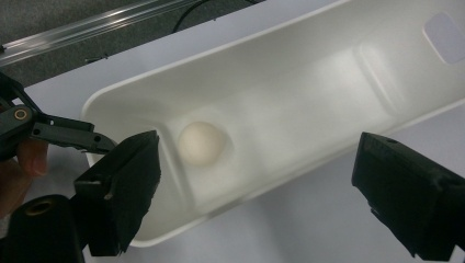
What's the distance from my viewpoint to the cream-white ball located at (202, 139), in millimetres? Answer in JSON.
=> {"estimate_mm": 239}
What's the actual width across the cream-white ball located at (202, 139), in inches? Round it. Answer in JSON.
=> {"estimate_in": 2}
